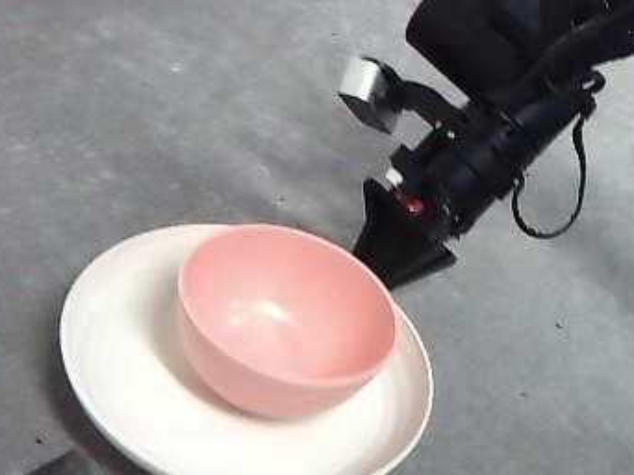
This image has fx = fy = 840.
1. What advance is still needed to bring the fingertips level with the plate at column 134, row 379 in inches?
11.8 inches.
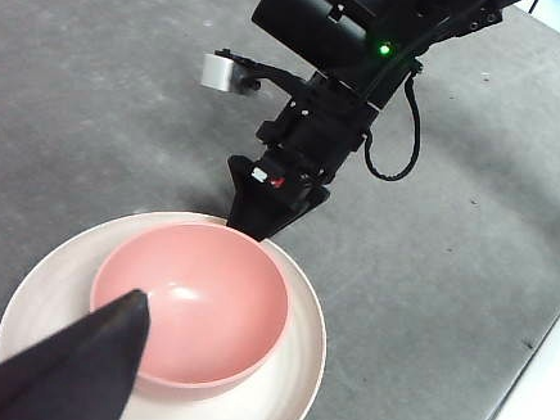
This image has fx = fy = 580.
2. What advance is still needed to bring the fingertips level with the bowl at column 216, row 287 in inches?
9.9 inches.
